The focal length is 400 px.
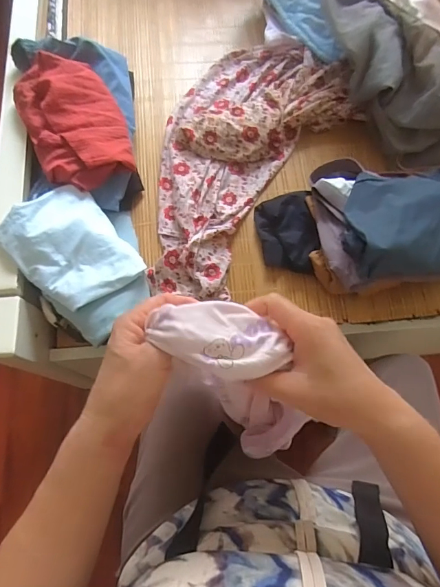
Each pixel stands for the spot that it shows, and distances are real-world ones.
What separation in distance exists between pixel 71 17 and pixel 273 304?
96.6 centimetres

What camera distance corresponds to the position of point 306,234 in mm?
705

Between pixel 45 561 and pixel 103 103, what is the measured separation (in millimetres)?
699

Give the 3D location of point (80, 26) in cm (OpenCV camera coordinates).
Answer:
(-32.2, -61.5, 91.3)

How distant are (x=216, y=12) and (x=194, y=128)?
391mm

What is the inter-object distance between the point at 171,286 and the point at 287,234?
0.740 feet

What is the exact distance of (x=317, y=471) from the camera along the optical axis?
1.759ft

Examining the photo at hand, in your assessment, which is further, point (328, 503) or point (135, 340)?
point (328, 503)

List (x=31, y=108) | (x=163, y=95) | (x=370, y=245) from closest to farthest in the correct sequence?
(x=370, y=245) < (x=31, y=108) < (x=163, y=95)

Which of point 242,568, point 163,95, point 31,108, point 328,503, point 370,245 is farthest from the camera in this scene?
point 163,95

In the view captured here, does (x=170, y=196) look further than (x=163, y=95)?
No

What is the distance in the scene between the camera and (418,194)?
0.641m

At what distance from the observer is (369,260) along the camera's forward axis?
0.593m

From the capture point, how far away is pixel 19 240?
2.093ft

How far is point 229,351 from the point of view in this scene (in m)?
0.302

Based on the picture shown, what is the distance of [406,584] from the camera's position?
0.274 meters

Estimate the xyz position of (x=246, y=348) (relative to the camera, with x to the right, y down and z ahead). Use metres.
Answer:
(0.020, 0.042, 0.305)

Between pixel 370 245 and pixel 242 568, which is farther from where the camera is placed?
pixel 370 245

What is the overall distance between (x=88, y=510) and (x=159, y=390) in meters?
0.114

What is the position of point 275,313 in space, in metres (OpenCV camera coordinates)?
(0.045, 0.017, 0.323)

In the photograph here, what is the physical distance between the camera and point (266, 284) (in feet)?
2.357

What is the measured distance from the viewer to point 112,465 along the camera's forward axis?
0.324 metres
